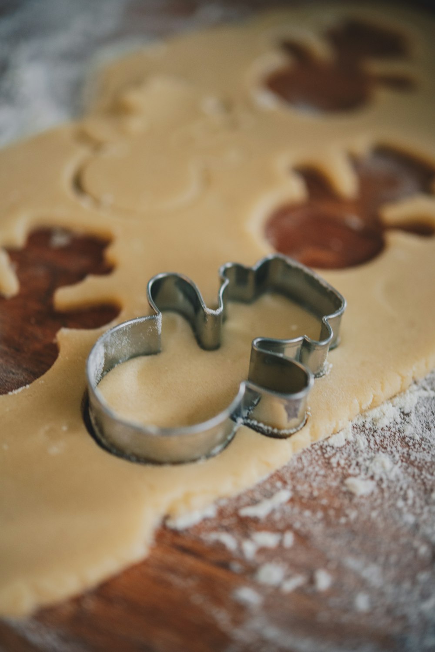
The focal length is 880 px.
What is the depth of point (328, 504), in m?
0.202
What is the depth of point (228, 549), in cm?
19.4
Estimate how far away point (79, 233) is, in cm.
27.2
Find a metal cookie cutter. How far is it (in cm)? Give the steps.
Pixel: (266, 364)
Endpoints: (94, 426), (342, 297)
Size in the image = sqrt((342 - 94)**2 + (426 - 297)**2) = 280 px
Real size ~ 6.8 cm
Distance = focal length * real size / size in the image = 880 * 6.8 / 280 = 21.4 cm
